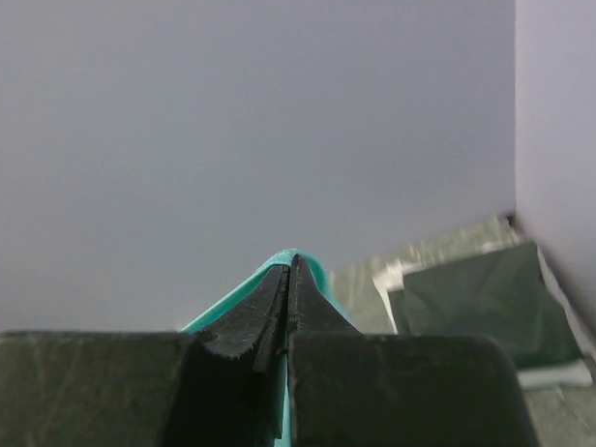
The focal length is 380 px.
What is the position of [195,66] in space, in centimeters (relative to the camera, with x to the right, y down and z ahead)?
(-12.1, -18.7, 45.0)

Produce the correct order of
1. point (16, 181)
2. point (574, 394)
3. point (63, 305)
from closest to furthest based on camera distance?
point (574, 394), point (16, 181), point (63, 305)

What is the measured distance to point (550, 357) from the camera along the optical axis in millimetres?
474

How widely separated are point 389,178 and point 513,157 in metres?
0.203

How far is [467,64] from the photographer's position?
0.481 m

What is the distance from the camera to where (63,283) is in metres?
0.709

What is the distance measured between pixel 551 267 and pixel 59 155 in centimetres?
76.9

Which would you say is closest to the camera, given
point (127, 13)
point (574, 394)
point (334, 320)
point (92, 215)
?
point (334, 320)

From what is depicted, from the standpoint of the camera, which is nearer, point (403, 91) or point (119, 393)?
point (119, 393)

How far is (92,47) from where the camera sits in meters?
0.424

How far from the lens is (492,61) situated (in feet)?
1.577

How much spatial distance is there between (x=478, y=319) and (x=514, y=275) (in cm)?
8.9

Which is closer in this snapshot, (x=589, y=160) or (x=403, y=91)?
(x=589, y=160)

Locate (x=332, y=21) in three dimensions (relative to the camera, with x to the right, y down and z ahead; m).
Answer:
(0.039, -0.230, 0.429)

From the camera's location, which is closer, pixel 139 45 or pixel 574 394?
pixel 139 45

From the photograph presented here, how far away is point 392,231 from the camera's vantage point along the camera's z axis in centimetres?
70.1

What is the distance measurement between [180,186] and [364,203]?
298 millimetres

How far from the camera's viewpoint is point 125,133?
0.502 metres

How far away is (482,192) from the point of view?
2.134ft

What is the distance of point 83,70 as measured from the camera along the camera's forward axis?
441mm

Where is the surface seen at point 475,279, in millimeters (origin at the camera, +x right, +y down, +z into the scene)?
(274, 86, 580)

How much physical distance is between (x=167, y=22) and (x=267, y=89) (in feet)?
0.437

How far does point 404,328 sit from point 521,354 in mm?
162
